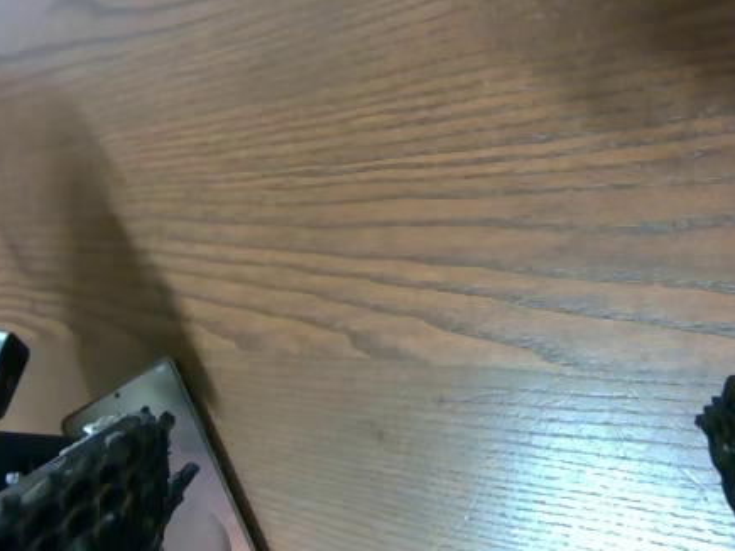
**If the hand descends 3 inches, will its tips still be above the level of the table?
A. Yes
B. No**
A.

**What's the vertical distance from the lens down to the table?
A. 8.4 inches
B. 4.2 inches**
A.

